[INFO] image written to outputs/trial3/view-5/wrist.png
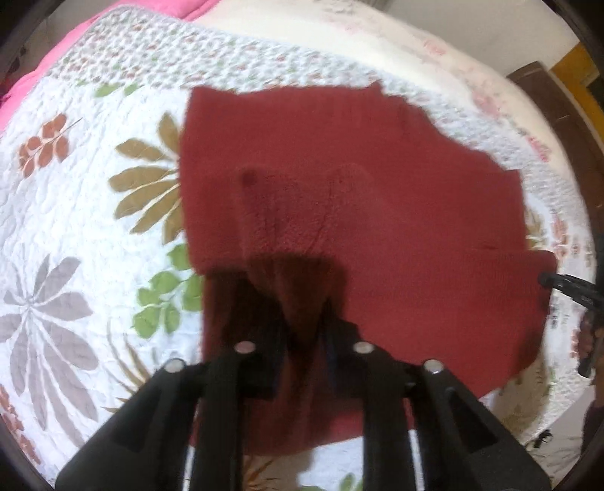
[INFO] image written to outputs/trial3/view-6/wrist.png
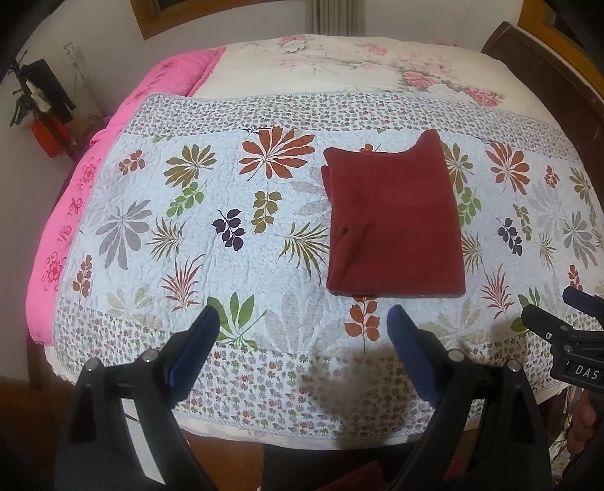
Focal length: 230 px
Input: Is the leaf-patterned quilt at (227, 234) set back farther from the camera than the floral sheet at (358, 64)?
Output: nope
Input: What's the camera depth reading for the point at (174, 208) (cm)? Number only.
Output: 42.6
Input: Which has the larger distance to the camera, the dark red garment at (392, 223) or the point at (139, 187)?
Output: point at (139, 187)
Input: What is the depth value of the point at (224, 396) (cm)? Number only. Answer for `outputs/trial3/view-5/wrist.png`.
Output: 5.6
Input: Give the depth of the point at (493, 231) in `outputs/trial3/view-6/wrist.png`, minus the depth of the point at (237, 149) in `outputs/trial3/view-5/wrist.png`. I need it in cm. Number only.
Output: 18.9
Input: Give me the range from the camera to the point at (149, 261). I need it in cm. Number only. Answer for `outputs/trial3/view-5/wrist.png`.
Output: 14.7
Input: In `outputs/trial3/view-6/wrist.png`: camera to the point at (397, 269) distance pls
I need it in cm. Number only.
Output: 33.3
